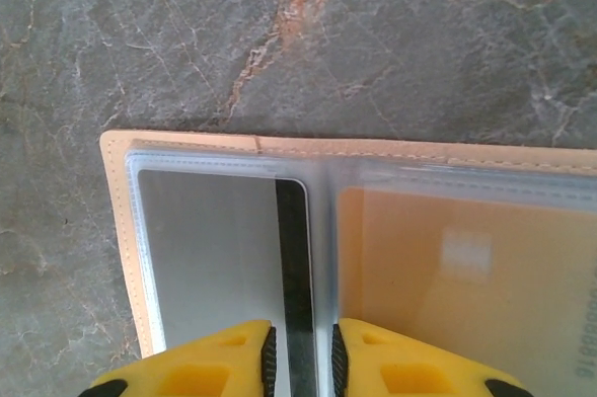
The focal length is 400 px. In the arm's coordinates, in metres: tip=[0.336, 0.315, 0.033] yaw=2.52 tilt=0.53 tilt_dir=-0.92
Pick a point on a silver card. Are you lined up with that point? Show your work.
Silver card: pixel (208, 251)
Spot straight below the gripper: (318, 319)
Error right in the image ≈ -0.035 m
Error up in the image ≈ 0.011 m
Image right, in the arm's axes = (cos(yaw), sin(yaw)) = (cos(2.52), sin(2.52)) = (-0.813, 0.582)
Image up, in the arm's axes = (-sin(yaw), cos(yaw)) = (-0.582, -0.813)
Move = error right × image right + error up × image up = -0.035 × (-0.813, 0.582) + 0.011 × (-0.582, -0.813) = (0.022, -0.029) m
New position = tip + move = (0.336, 0.315) + (0.022, -0.029) = (0.358, 0.286) m
Distance to move = √(0.022² + (-0.029)²) = 0.036 m
Lined up (within 0.02 m)? 0.036 ≥ 0.02, so no
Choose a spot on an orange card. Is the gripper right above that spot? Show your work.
Orange card: pixel (461, 271)
Spot straight below the gripper: (318, 319)
Error right in the image ≈ 0.032 m
Error up in the image ≈ 0.023 m
Image right, in the arm's axes = (cos(yaw), sin(yaw)) = (cos(2.52), sin(2.52)) = (-0.813, 0.582)
Image up, in the arm's axes = (-sin(yaw), cos(yaw)) = (-0.582, -0.813)
Move = error right × image right + error up × image up = 0.032 × (-0.813, 0.582) + 0.023 × (-0.582, -0.813) = (-0.039, 0.000) m
New position = tip + move = (0.336, 0.315) + (-0.039, 0.000) = (0.297, 0.315) m
Distance to move = √((-0.039)² + 0.000²) = 0.039 m
Lined up (within 0.02 m)? 0.039 ≥ 0.02, so no
